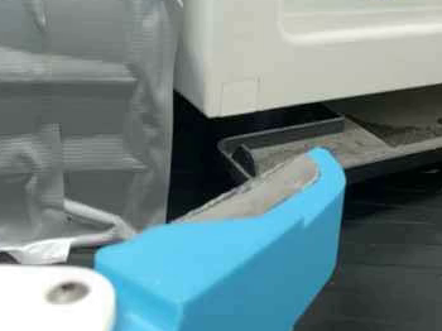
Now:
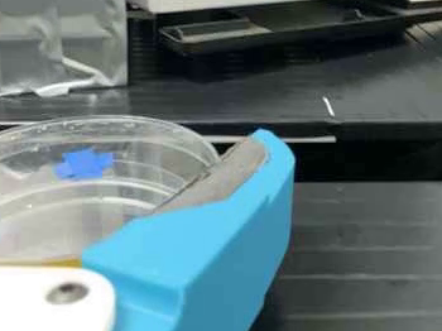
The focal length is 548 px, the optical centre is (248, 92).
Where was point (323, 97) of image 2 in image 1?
out of view
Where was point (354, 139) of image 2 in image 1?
out of view
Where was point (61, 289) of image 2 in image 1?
on the gripper
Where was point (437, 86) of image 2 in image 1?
out of view
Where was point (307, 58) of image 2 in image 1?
[430, 185]
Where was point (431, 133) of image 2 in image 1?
out of view
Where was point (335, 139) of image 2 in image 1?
out of view
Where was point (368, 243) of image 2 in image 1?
out of view
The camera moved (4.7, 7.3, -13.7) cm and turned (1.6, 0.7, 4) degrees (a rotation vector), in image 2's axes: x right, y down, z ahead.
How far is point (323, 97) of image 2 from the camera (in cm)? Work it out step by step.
In image 1: out of view, so can't triangulate
Depth ~ 34.0 cm
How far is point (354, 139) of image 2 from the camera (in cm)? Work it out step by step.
In image 1: out of view, so can't triangulate
Depth ~ 31.0 cm
